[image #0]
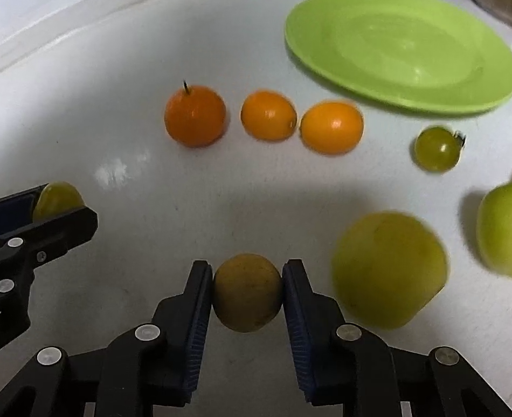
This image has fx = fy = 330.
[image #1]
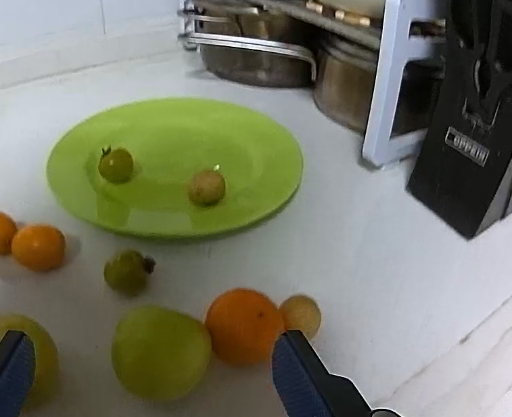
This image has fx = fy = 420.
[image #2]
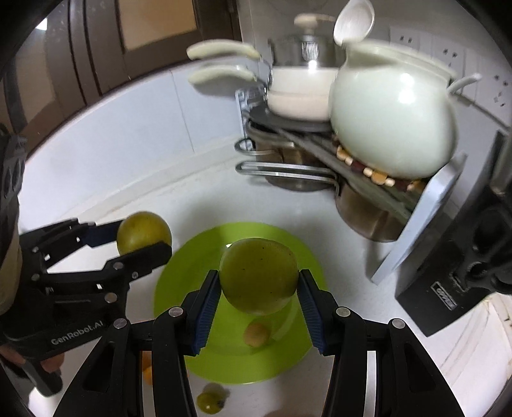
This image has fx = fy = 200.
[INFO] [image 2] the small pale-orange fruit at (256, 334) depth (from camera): 7.0 inches
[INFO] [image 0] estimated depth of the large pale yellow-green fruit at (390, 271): 4.3 inches
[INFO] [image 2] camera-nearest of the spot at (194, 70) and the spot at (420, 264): The spot at (420, 264)
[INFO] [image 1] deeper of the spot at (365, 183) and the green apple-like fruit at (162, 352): The spot at (365, 183)
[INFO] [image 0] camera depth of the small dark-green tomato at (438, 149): 6.5 inches
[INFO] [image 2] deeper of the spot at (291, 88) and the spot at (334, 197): The spot at (334, 197)
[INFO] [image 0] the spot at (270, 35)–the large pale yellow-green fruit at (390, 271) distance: 10.3 inches
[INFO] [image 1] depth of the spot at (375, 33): 12.9 inches
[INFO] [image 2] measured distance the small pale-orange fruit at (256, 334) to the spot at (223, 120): 16.4 inches
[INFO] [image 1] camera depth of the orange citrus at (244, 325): 7.9 inches
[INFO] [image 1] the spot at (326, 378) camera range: 3.7 inches
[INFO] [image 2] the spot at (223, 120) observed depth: 15.8 inches
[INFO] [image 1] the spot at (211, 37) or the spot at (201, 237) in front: The spot at (201, 237)
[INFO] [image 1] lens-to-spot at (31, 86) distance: 19.8 inches
